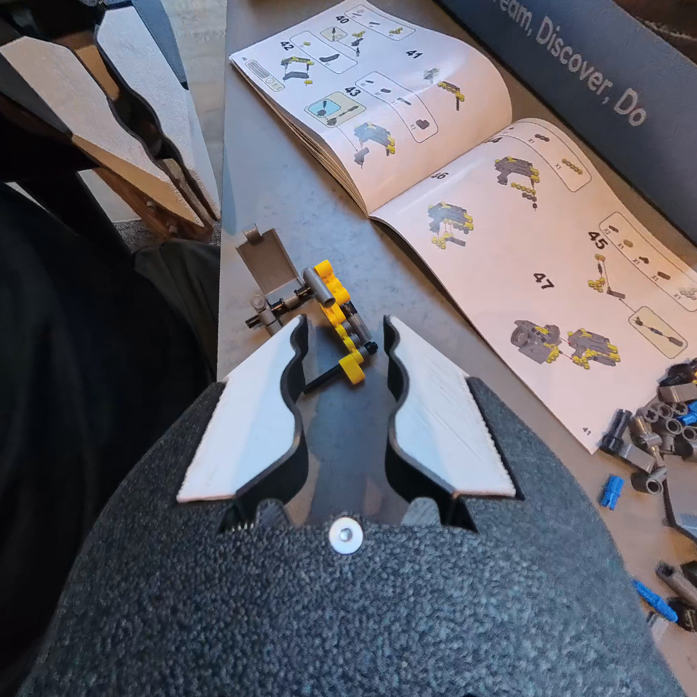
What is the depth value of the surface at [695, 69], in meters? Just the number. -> 0.142
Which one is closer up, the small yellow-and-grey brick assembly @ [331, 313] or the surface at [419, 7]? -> small yellow-and-grey brick assembly @ [331, 313]
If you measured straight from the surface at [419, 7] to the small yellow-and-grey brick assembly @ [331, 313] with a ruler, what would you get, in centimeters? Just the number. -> 29.0
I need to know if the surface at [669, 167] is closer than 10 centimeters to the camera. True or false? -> False.
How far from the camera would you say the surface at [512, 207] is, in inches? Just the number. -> 6.9
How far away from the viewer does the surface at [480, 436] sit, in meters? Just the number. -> 0.076
